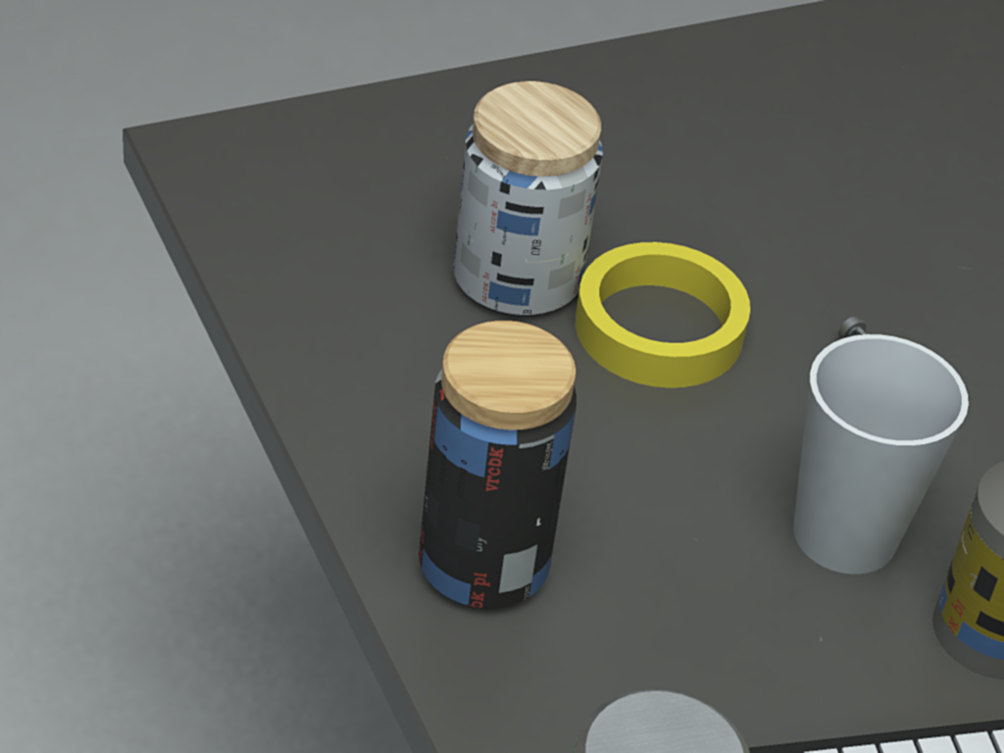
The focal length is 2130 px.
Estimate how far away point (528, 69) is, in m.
1.403
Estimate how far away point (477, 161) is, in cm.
116.6
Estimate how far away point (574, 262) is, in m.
1.208
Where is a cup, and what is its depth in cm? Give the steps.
Pixel: (861, 470)
Edge pixels: (805, 552), (913, 342)
Size in the image = √((913 - 805)² + (552 - 342)²) = 236 px
Real size ≈ 12.4 cm
Distance from the camera = focal length · real size / size in the image = 2130 · 12.4 / 236 = 111.9 cm
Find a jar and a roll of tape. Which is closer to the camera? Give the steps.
Jar: at (496, 463), depth ≈ 98.7 cm
Roll of tape: at (656, 355), depth ≈ 117.8 cm
Compare the depths: 98.7 < 117.8
Closer to the camera: jar
